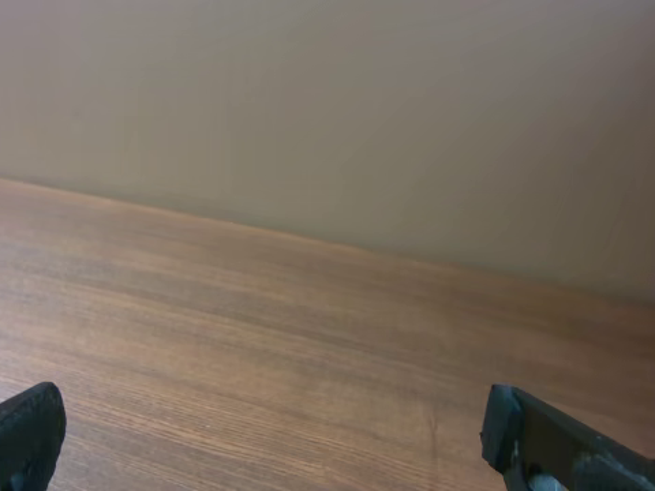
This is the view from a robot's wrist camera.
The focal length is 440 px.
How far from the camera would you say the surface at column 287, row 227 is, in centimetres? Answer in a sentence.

In this image, the depth of the surface at column 287, row 227 is roughly 65.9cm.

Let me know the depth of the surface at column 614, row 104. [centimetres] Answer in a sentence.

The estimated depth of the surface at column 614, row 104 from the camera is 55.3cm.

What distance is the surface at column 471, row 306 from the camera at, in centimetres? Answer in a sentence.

Along the camera's viewing axis, the surface at column 471, row 306 is 54.1cm out.

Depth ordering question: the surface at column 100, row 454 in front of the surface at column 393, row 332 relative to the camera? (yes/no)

yes

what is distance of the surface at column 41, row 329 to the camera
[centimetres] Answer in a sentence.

The z-distance from the camera to the surface at column 41, row 329 is 36.7cm.

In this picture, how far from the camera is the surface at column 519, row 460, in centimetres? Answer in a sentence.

Seen from the camera, the surface at column 519, row 460 lies at a depth of 8.9cm.

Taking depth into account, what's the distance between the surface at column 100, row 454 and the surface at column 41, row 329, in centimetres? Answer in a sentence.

As the crow flies, the surface at column 100, row 454 to the surface at column 41, row 329 is 15.4cm.

